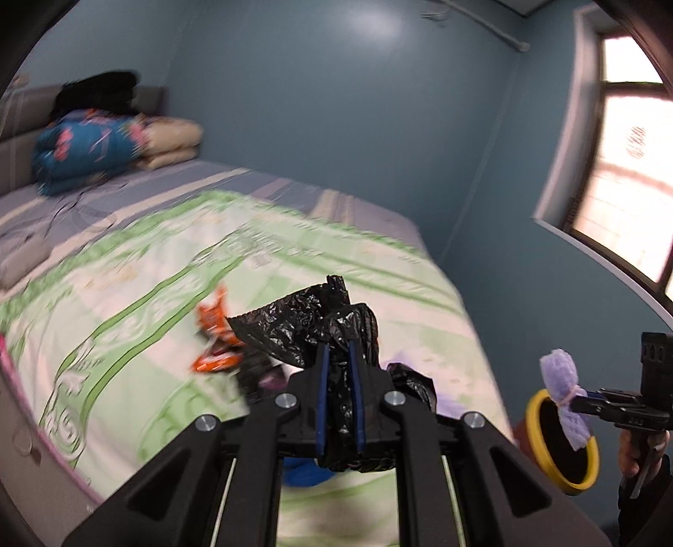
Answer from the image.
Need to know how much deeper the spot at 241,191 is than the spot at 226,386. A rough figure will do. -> approx. 860 millimetres
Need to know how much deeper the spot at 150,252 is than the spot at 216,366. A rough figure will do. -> approx. 168 millimetres
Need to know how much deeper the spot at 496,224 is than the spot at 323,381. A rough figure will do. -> approx. 1102 millimetres
